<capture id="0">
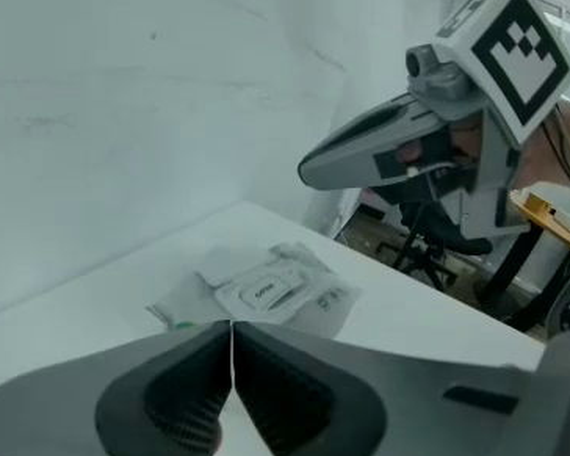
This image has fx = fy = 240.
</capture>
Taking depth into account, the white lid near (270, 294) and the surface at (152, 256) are 0.167 meters apart.
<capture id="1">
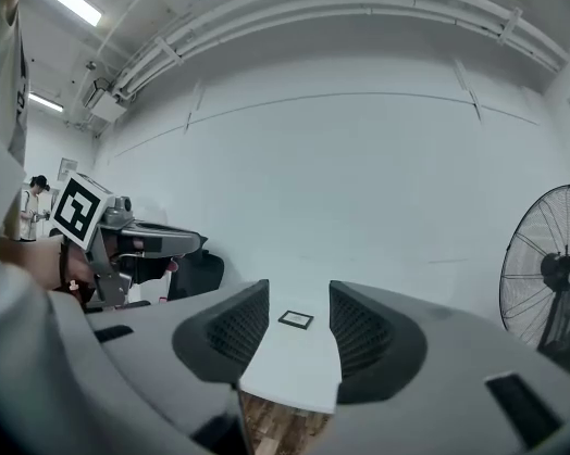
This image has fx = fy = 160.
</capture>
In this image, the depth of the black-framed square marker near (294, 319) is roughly 0.784 meters.
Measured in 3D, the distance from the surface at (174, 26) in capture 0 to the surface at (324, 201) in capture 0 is 0.913 meters.
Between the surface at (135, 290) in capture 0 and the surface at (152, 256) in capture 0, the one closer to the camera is the surface at (135, 290) in capture 0.
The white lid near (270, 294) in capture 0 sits 0.217 meters from the camera.
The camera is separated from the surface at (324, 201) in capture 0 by 1.041 meters.
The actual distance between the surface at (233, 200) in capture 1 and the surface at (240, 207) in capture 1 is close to 0.071 meters.
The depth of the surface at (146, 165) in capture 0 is 0.235 meters.
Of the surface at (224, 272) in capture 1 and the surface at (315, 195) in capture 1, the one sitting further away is the surface at (224, 272) in capture 1.
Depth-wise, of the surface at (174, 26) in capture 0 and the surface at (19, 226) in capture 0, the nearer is the surface at (19, 226) in capture 0.
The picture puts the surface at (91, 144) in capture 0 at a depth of 0.167 meters.
